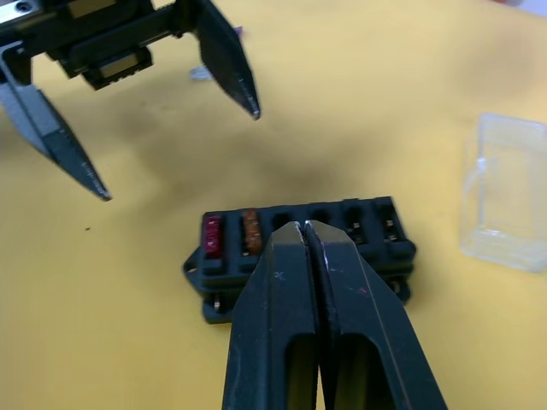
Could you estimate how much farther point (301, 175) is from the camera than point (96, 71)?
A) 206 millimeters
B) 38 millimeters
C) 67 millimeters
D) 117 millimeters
B
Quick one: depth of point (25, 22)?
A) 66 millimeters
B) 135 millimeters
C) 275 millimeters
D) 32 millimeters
B
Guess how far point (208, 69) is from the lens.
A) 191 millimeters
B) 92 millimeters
A
